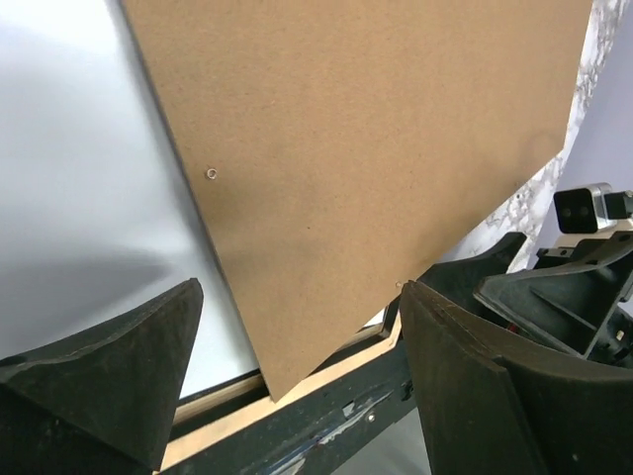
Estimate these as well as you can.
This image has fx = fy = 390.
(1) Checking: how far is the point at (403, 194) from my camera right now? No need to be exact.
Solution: roughly 10 inches
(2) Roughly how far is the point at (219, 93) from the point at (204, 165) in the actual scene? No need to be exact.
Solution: roughly 1 inch
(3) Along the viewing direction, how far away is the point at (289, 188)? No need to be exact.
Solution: roughly 7 inches
